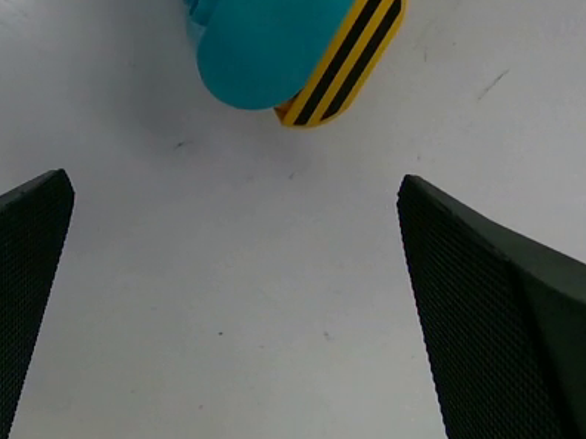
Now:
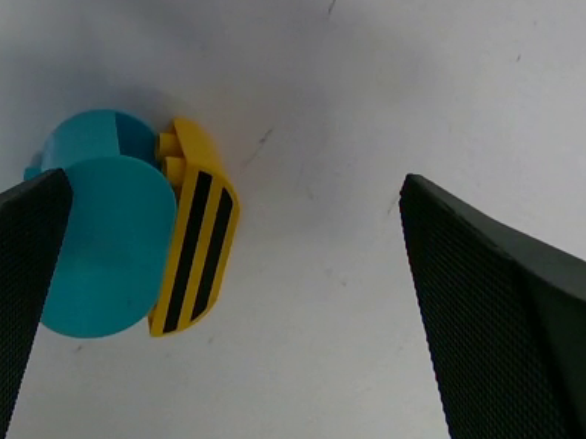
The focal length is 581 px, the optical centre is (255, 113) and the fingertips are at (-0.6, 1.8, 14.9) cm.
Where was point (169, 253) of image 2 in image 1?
[331, 41]
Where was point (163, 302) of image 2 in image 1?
[306, 92]
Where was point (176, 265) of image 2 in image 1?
[332, 57]
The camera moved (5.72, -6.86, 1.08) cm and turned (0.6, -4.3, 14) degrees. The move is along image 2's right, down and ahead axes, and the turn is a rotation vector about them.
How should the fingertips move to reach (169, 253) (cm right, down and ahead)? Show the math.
Match in image 1: (331, 41)
Lens distortion: small
With the camera's turn undone = (331, 41) rotated by (-0.6, 4.3, -14) degrees = (356, 25)
Disparity in y = 25 - 253 = -228 px
Pixels from centre = 25 - 113 = -88 px
Depth = (focal length · move down - pixels from centre · move ahead) / disparity = (581 · (-6.86) - (-88) · 1.08) / (-228) = (-3985.66 - (-95.04)) / (-228) = -3890.62 / (-228) = 17.1 cm
Right of the camera = (x - centre x) · depth / focal length = (169 - 255) · 17.1 / 581 = -2.5 cm
Down from the camera = (y - centre y) · depth / focal length = (253 - 113) · 17.1 / 581 = 4.1 cm
Offset = (right, down, depth) - fingertips = (-2.5, 4.1, 17.1) - (-0.6, 1.8, 14.9) = (-1.9, 2.3, 2.2) cm
Between the fingers? no
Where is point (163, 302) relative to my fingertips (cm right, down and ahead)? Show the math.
Match in image 1: (306, 92)
Lens distortion: small
With the camera's turn undone = (306, 92) rotated by (-0.6, 4.3, -14) degrees = (344, 81)
Disparity in y = 81 - 302 = -221 px
Pixels from centre = 81 - 113 = -32 px
Depth = (focal length · move down - pixels from centre · move ahead) / disparity = (581 · (-6.86) - (-32) · 1.08) / (-221) = (-3985.66 - (-34.56)) / (-221) = -3951.1 / (-221) = 17.9 cm
Right of the camera = (x - centre x) · depth / focal length = (163 - 255) · 17.9 / 581 = -2.8 cm
Down from the camera = (y - centre y) · depth / focal length = (302 - 113) · 17.9 / 581 = 5.8 cm
Offset = (right, down, depth) - fingertips = (-2.8, 5.8, 17.9) - (-0.6, 1.8, 14.9) = (-2.2, 4.0, 3.0) cm
Between the fingers? no
